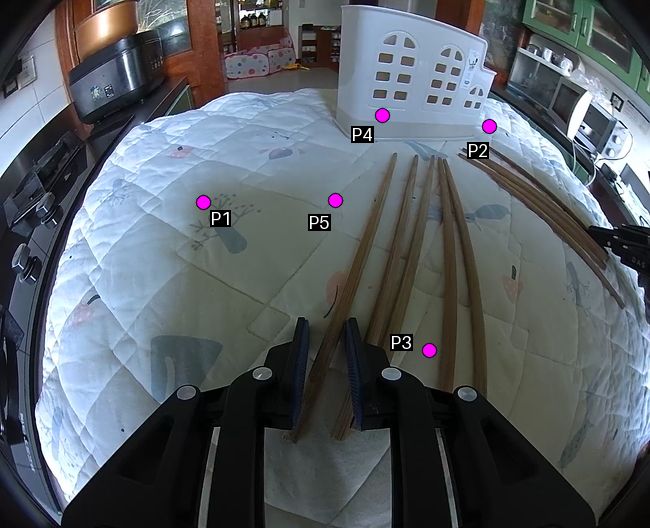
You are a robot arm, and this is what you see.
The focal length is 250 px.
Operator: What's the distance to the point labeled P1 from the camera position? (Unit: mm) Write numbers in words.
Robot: One hundred seventy-six millimetres
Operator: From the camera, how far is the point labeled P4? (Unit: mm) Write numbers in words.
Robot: Two hundred fifteen millimetres
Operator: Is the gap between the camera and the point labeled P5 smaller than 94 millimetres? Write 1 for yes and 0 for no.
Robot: 0
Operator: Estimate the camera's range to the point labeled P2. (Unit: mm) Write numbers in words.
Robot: Three hundred twelve millimetres
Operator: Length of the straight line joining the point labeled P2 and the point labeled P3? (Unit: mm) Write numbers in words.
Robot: Four hundred one millimetres
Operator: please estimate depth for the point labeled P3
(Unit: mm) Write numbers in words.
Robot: One hundred twenty-one millimetres
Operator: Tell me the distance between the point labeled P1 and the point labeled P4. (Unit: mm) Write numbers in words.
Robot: One hundred eighty-seven millimetres
